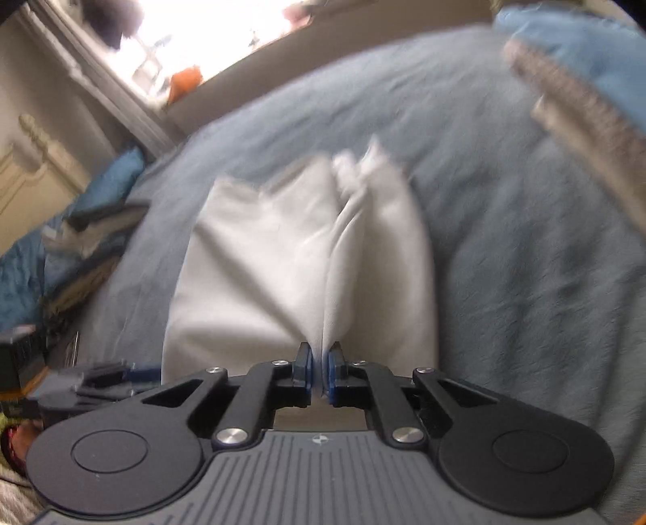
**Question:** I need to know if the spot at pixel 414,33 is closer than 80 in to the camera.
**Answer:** Yes.

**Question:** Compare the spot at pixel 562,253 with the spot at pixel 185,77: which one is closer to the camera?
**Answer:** Between the spot at pixel 562,253 and the spot at pixel 185,77, the lens is nearest to the spot at pixel 562,253.

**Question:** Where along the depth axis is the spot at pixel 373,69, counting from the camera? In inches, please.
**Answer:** The estimated depth of the spot at pixel 373,69 from the camera is 23 in.

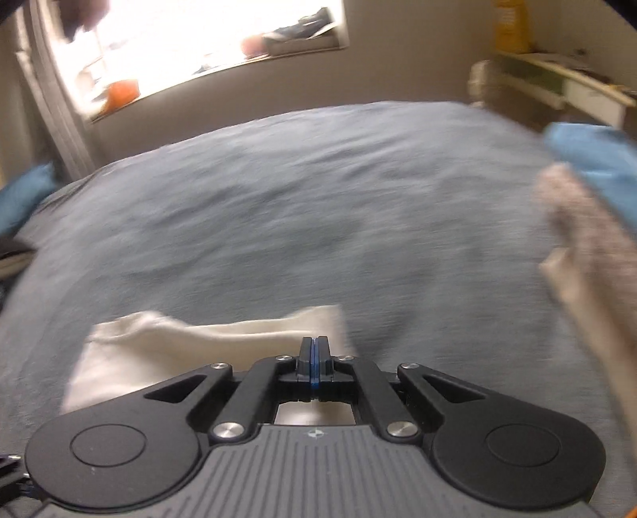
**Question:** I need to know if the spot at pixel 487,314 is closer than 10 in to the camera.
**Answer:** Yes.

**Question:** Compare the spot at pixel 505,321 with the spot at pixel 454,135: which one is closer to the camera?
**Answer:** Between the spot at pixel 505,321 and the spot at pixel 454,135, the lens is nearest to the spot at pixel 505,321.

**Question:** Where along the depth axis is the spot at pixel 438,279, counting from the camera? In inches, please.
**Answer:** The estimated depth of the spot at pixel 438,279 from the camera is 9 in.

